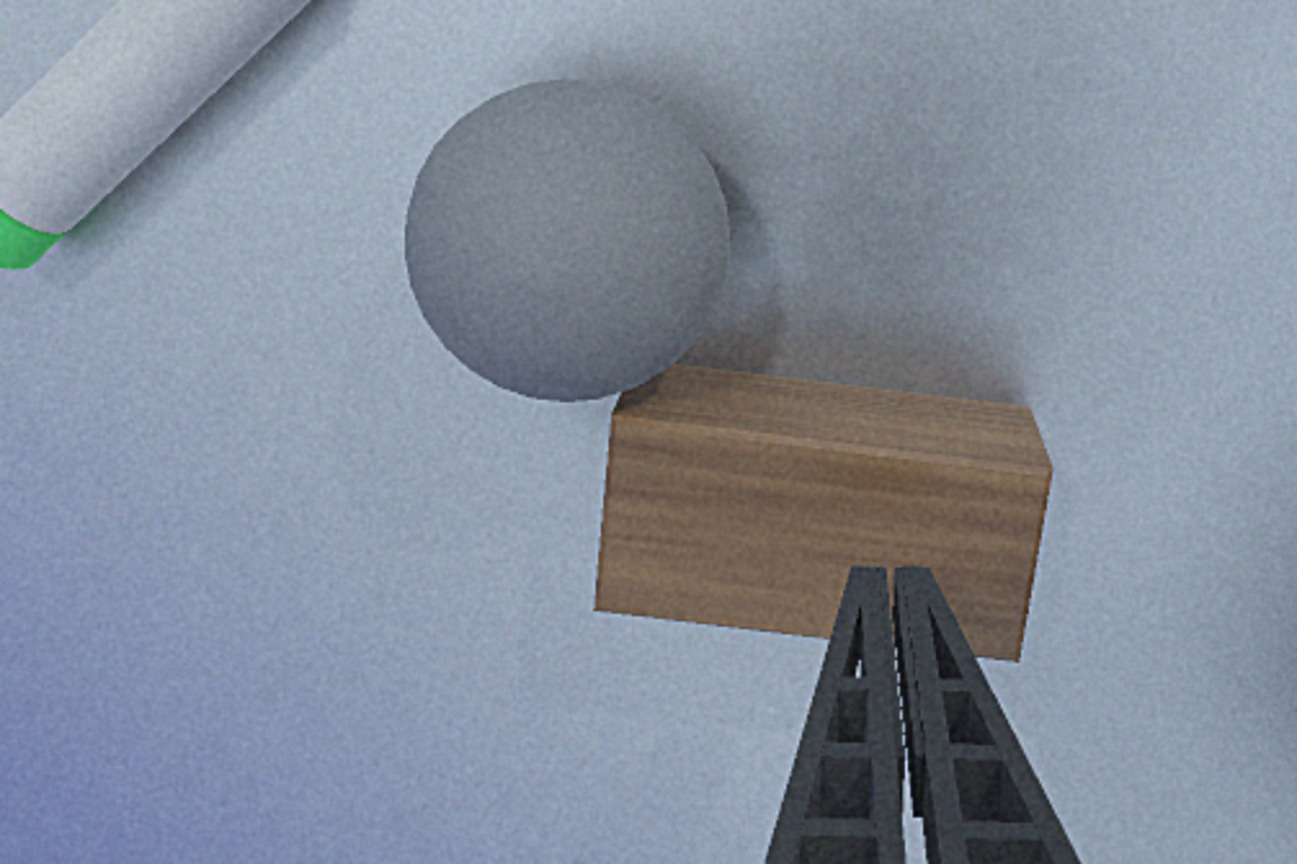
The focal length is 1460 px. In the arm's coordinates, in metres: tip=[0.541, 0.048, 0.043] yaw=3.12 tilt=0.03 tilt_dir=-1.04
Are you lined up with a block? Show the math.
Block: pixel (813, 501)
Where the gripper would land: (884, 535)
Error right in the image ≈ -0.009 m
Error up in the image ≈ 0.005 m
Image right, in the arm's axes = (cos(yaw), sin(yaw)) = (cos(3.12), sin(3.12)) = (-1.000, 0.022)
Image up, in the arm's axes = (-sin(yaw), cos(yaw)) = (-0.022, -1.000)
Move = error right × image right + error up × image up = -0.009 × (-1.000, 0.022) + 0.005 × (-0.022, -1.000) = (0.009, -0.005) m
Target = tip + move = (0.541, 0.048) + (0.009, -0.005) = (0.550, 0.043) m
Distance to move = √(0.009² + (-0.005)²) = 0.010 m
Lined up (within 0.02 m)? 0.010 < 0.02, so yes
